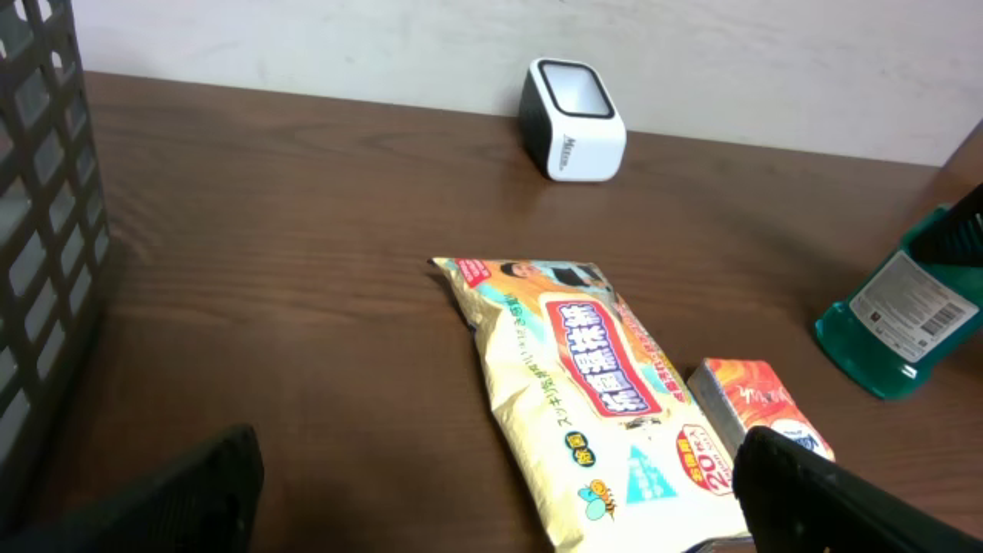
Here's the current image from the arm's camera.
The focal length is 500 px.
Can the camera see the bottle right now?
yes
